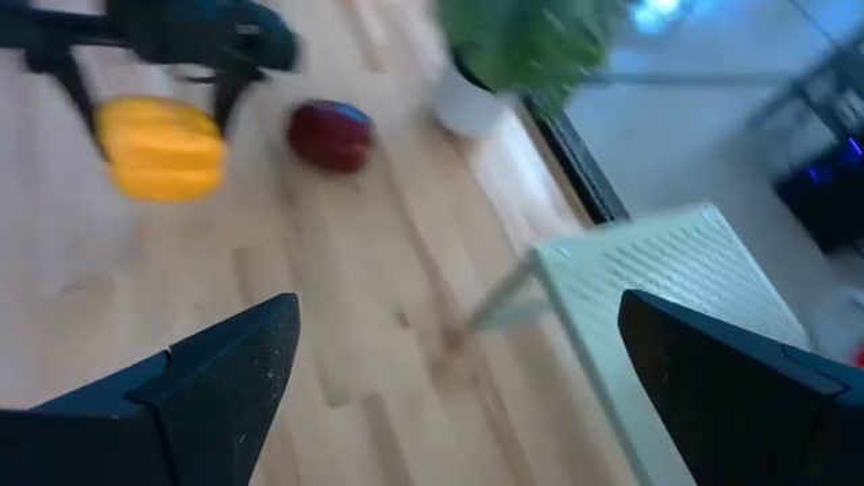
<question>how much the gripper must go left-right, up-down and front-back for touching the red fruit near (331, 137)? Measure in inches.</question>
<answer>4.1 in left, 0.0 in up, 12.7 in forward</answer>
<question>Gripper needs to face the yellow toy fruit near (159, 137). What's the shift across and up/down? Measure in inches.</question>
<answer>7.7 in left, 0.6 in up</answer>
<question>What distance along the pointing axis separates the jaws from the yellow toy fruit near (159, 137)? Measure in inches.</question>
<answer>8.2 in</answer>
